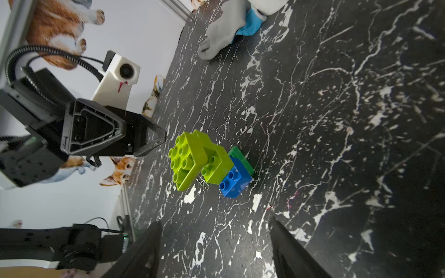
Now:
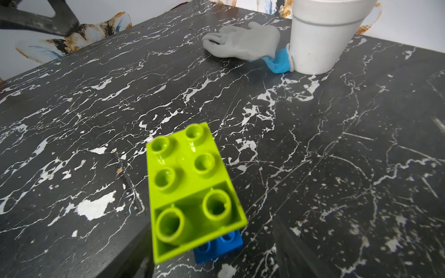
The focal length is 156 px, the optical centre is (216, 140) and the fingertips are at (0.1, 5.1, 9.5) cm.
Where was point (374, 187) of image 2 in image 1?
[356, 76]
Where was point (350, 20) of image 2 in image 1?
out of view
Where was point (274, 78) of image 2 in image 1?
[255, 39]
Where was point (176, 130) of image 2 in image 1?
[208, 132]
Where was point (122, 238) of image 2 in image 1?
[206, 205]
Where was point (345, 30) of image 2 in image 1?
out of view
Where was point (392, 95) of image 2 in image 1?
out of view
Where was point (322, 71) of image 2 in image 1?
out of view
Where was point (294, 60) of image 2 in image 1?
[260, 10]
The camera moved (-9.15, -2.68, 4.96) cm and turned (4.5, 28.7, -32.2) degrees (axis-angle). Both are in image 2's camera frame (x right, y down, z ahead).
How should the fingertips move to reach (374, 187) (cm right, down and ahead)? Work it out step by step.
In image 1: (356, 76)
Lens distortion: small
Corrected for the turn = (356, 76) rotated by (-4.5, -28.7, 32.2) degrees = (260, 147)
Parallax in x = 260 − 374 = -114 px
Pixels from centre = 260 − 216 = 44 px
Depth = (focal length × move right − pixels from centre × move ahead) / parallax = (156 × (-9.15) − 44 × 4.96) / (-114) = (-1427.4 − 218.24) / (-114) = -1645.64 / (-114) = 14.4 cm
Right of the camera ≈ 14.6 cm
Down from the camera ≈ 4.1 cm
From the fingertips = (right, down, depth) − fingertips = (14.6, 4.1, 14.4) − (0.1, 5.1, 9.5) = (14.5, -1.0, 4.9) cm
Between the fingers? no
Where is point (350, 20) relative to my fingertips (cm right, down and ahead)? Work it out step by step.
In image 1: out of view, so can't triangulate
Depth ≈ 17.4 cm
Right of the camera ≈ 15.0 cm
Down from the camera ≈ -12.5 cm
From the fingertips = (right, down, depth) − fingertips = (15.0, -12.5, 17.4) − (0.1, 5.1, 9.5) = (14.9, -17.6, 7.9) cm
Between the fingers? no
